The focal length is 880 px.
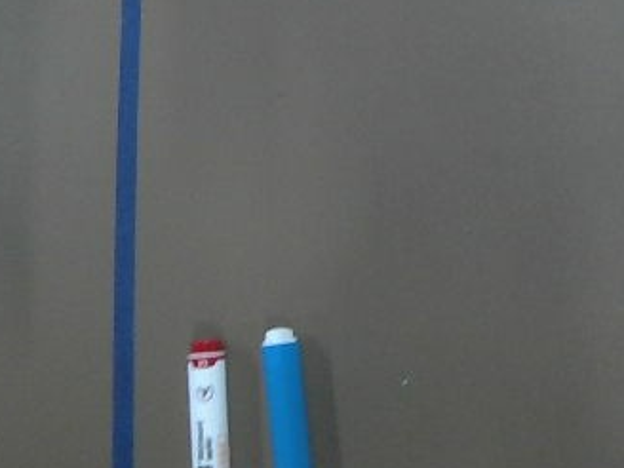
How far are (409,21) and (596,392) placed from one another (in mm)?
175

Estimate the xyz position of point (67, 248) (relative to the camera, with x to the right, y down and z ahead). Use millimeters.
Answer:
(-111, 6, 423)

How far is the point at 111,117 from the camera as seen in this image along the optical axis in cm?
42.3

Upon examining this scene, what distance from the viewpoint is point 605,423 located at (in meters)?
0.337

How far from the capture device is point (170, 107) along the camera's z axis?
1.356 ft

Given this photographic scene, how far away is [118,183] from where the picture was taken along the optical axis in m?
0.418

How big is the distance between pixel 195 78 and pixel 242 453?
167 millimetres

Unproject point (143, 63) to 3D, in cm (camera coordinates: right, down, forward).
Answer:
(-7.8, -8.0, 42.0)

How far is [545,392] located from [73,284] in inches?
8.52

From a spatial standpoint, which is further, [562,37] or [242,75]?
[242,75]

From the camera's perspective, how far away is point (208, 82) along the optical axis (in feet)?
1.340

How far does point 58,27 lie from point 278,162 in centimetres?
13.5

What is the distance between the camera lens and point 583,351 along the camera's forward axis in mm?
342

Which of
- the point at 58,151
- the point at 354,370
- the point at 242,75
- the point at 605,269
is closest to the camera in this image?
the point at 605,269

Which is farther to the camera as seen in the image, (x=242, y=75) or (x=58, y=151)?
(x=58, y=151)

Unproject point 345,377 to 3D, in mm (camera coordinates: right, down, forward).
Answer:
(14, 59, 374)

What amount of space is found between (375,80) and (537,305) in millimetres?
119

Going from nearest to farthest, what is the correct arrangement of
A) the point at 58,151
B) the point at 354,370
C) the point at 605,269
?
the point at 605,269 < the point at 354,370 < the point at 58,151

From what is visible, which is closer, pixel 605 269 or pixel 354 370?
pixel 605 269

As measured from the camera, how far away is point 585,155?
1.143 feet

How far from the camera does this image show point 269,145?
0.395 meters

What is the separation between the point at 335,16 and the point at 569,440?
206mm

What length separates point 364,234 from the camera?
0.377 metres
